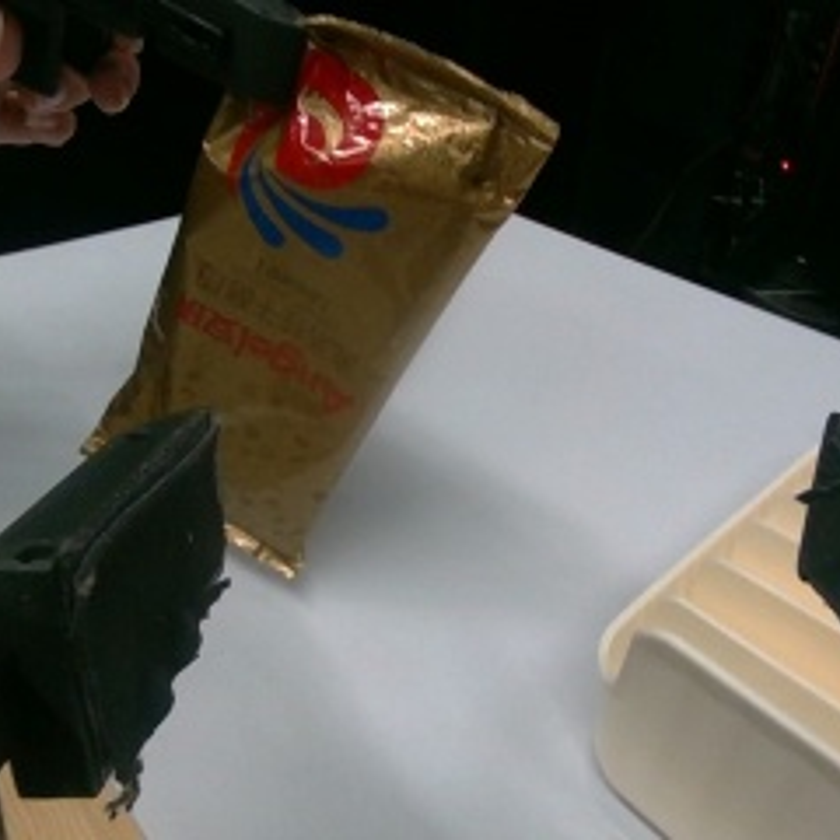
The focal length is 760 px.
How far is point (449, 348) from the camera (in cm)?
48.3
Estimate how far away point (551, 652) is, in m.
0.292
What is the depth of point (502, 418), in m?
0.422
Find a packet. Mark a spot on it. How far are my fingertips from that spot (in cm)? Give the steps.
Where the fingertips would meet: at (496, 463), depth: about 11.2 cm
Packet: at (309, 285), depth: about 22.9 cm
Ahead = object depth - fingertip depth = 22.9 - 11.2 = 11.7 cm
Right of the fingertips: about -4.7 cm
Down from the fingertips: about -4.7 cm
Straight-line distance = sqrt(ahead^2 + right^2 + down^2) = sqrt(11.7^2 + (-4.7)^2 + (-4.7)^2) = 13.5 cm
